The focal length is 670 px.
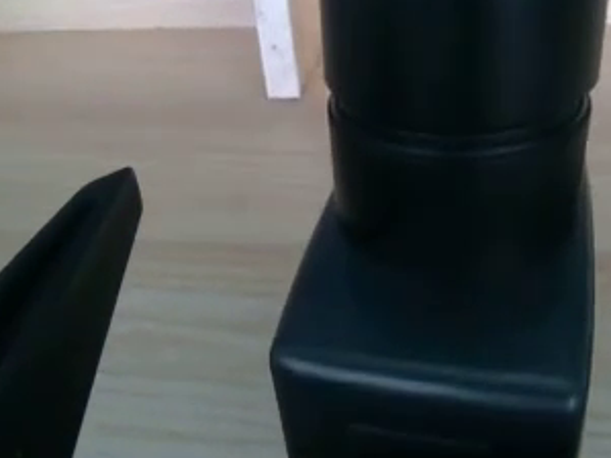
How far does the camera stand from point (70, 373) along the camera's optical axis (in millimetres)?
92

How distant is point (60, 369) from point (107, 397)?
0.411ft

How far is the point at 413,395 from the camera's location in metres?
0.068

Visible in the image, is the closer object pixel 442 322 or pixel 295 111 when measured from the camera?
pixel 442 322

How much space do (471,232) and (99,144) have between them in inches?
11.51

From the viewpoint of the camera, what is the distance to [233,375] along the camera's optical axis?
207 millimetres

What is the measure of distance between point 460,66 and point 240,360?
0.163m

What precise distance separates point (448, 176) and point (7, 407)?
5.4 cm

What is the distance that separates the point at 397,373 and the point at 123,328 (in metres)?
0.175

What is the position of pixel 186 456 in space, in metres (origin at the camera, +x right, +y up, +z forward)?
(-0.032, -0.062, 0.186)

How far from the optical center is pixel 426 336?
71mm

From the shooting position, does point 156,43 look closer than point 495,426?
No

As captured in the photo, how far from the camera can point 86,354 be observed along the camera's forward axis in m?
0.098

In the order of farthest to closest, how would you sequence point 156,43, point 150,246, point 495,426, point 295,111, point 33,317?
point 156,43
point 295,111
point 150,246
point 33,317
point 495,426

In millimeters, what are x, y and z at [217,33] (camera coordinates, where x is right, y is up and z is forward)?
(-56, 126, 436)

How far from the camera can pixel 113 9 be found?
0.459m

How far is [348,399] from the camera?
0.233ft

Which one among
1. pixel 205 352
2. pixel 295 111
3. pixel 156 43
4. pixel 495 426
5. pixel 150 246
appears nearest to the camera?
pixel 495 426

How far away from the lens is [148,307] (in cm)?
23.6

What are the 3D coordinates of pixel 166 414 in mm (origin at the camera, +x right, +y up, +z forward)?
(-40, -54, 199)

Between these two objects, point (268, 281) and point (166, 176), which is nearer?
point (268, 281)

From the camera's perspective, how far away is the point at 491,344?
0.224ft

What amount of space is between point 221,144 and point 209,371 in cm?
13.9
